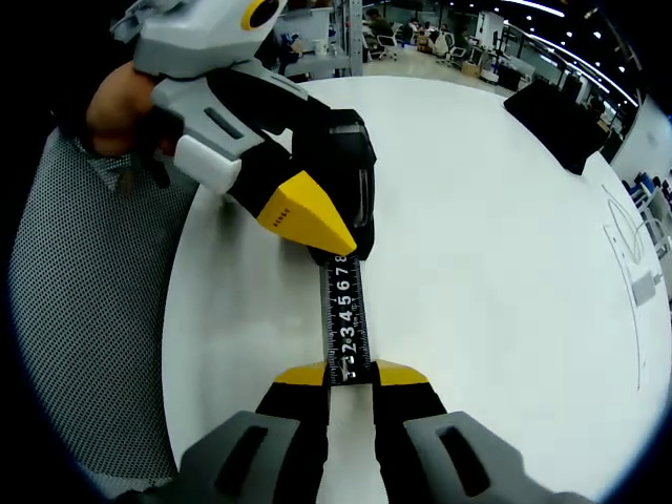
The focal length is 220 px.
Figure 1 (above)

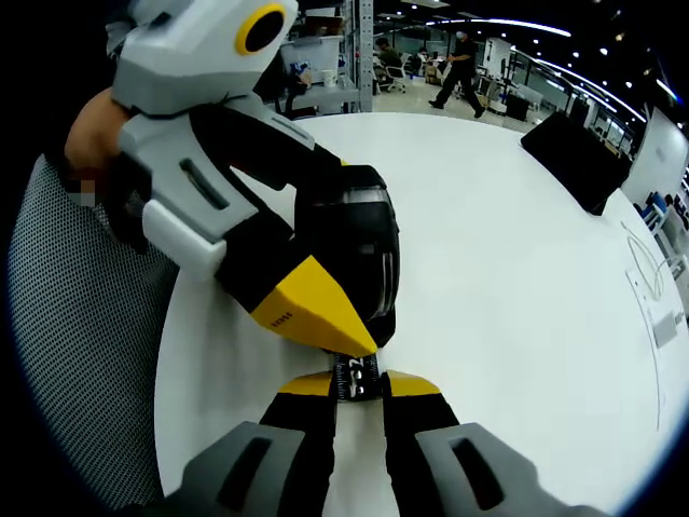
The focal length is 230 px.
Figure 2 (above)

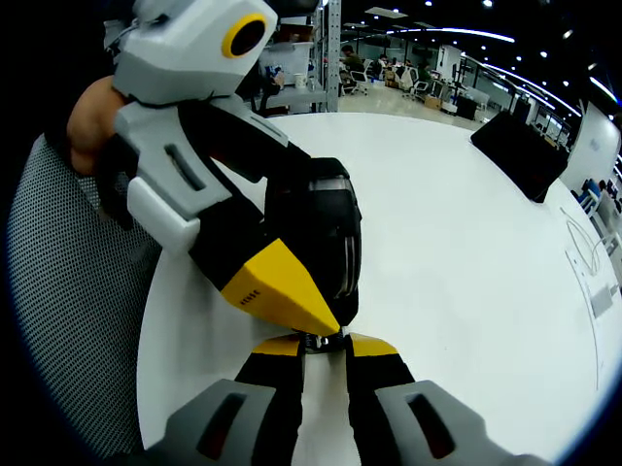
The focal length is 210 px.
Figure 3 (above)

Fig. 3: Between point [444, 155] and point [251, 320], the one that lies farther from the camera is point [444, 155].
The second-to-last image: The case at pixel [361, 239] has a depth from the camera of 8.4 cm.
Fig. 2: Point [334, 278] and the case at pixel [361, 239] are 1.8 cm apart.
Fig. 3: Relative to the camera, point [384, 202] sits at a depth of 20.3 cm.
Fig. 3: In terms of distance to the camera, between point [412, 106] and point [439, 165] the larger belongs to point [412, 106].
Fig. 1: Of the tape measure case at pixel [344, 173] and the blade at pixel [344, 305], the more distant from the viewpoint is the blade.
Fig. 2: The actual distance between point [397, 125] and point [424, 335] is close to 35.4 cm.
